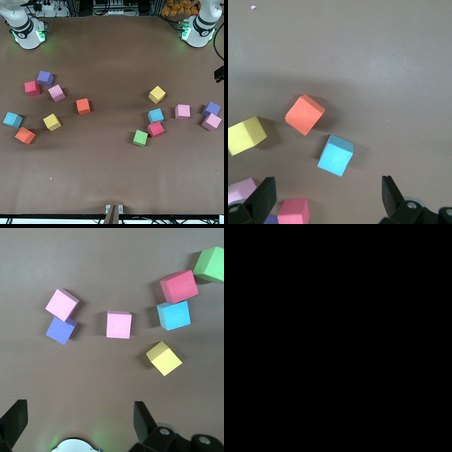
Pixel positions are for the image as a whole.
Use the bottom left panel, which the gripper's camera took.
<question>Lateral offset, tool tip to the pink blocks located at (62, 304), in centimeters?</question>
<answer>Left by 6.5 centimeters</answer>
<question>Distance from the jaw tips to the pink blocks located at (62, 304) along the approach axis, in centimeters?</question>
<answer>30.6 centimeters</answer>
